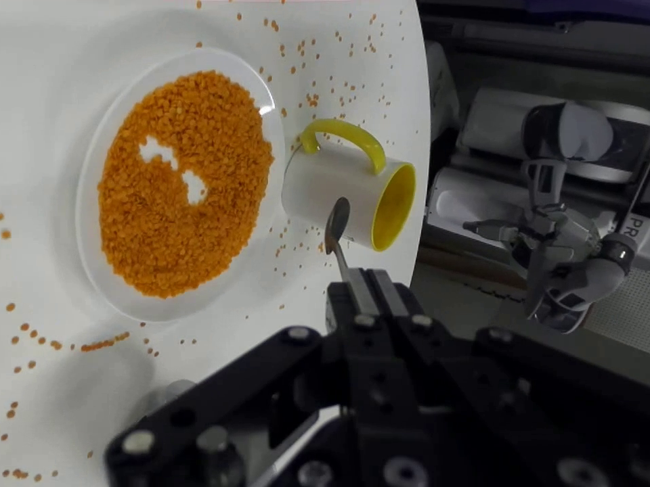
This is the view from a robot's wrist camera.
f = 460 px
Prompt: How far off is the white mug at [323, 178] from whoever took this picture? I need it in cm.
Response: 40.1 cm

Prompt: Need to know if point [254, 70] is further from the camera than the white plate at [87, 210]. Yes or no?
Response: Yes

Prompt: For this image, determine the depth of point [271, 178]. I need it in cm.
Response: 37.4 cm

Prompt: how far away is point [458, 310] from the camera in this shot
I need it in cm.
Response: 247.6 cm

